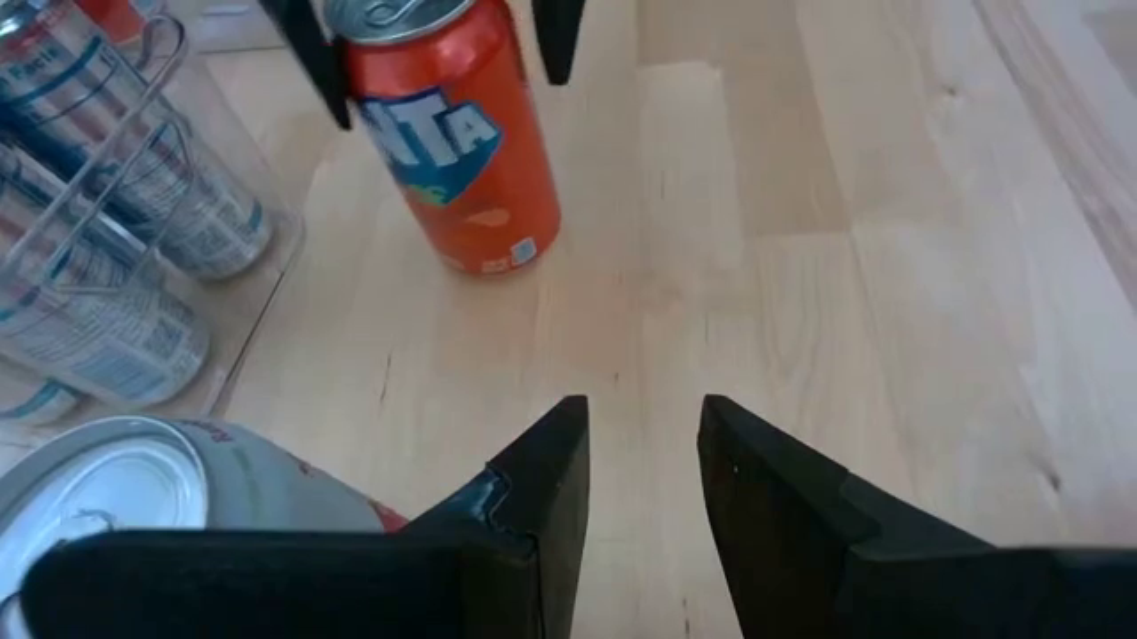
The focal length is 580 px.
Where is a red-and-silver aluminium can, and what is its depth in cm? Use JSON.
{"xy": [432, 55], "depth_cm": 17.5}
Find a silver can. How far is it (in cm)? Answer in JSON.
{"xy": [73, 86], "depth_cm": 20.6}
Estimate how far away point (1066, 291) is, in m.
0.225
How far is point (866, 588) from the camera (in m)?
0.051
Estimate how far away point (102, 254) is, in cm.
21.8
